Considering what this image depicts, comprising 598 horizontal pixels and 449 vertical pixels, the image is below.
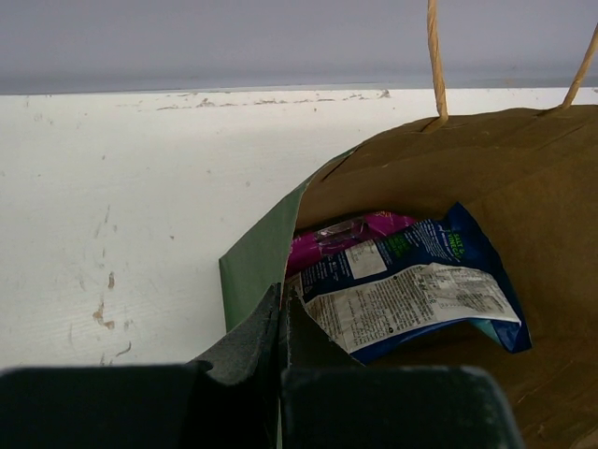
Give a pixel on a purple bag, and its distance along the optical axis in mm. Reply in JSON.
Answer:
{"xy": [348, 234], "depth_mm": 316}

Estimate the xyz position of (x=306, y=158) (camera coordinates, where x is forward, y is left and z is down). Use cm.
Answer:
(42.8, -0.2, -8.1)

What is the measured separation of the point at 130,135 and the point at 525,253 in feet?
1.263

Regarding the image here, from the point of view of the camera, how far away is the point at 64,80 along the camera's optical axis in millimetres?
379

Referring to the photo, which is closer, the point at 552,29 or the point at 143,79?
the point at 143,79

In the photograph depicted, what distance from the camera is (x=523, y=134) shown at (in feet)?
0.677

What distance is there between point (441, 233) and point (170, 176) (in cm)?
27.5

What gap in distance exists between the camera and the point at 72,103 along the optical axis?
14.81 inches

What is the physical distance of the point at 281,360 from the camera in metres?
0.079

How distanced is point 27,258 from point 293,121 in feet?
1.005

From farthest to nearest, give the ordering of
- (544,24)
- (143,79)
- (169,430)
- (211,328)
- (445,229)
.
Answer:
1. (544,24)
2. (143,79)
3. (211,328)
4. (445,229)
5. (169,430)

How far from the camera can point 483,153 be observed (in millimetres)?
228

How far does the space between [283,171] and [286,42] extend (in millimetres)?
141

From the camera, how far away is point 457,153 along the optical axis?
219mm

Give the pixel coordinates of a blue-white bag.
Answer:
(411, 285)

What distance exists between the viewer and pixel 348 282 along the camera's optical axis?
0.977 feet

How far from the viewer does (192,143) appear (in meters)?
0.398

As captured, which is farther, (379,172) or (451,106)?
(451,106)

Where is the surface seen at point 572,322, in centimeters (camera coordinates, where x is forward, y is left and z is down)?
(24.0, -17.8, 6.3)
